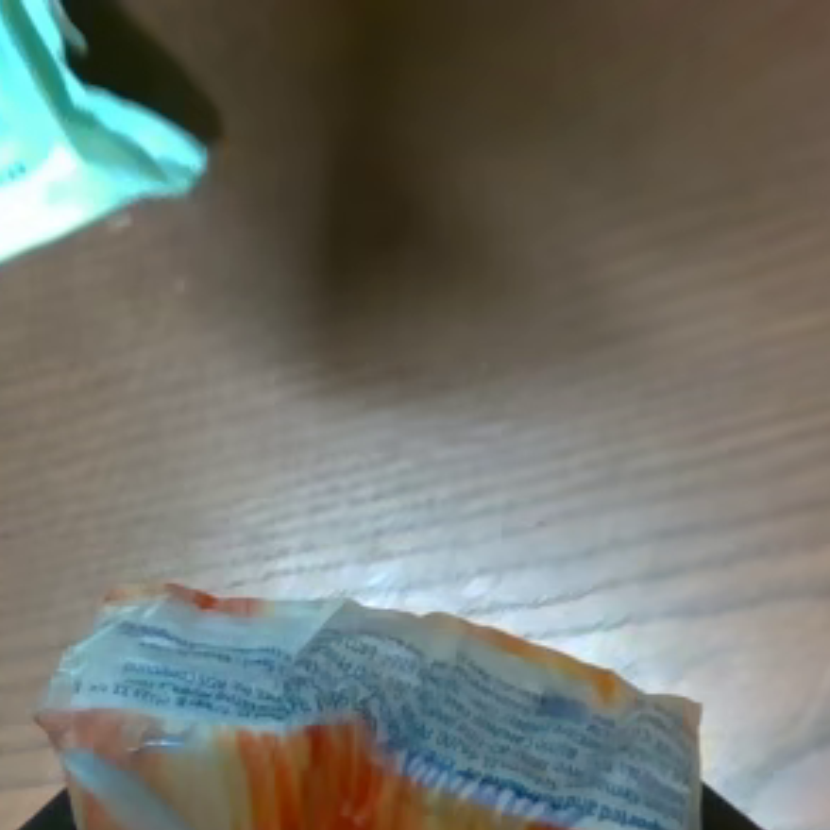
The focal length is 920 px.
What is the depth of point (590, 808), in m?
0.070
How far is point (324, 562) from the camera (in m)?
0.207
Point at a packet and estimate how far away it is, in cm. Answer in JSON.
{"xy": [386, 794], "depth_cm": 7.1}
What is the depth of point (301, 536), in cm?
20.6
